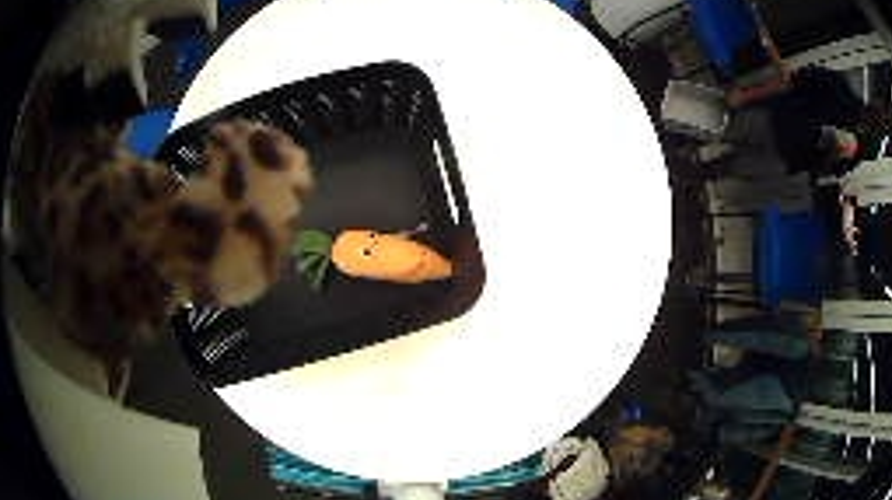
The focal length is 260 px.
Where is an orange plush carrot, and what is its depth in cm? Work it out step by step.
Pixel: (365, 253)
Edges: (388, 281), (394, 236)
Span in pixels = sqrt((394 - 388)^2 + (281 - 236)^2) = 45 px
True span: about 5.6 cm
Depth = focal length * true span / span in pixels = 260 * 5.6 / 45 = 32.4 cm
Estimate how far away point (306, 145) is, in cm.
32.3
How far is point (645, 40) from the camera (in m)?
1.391
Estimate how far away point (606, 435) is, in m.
1.049
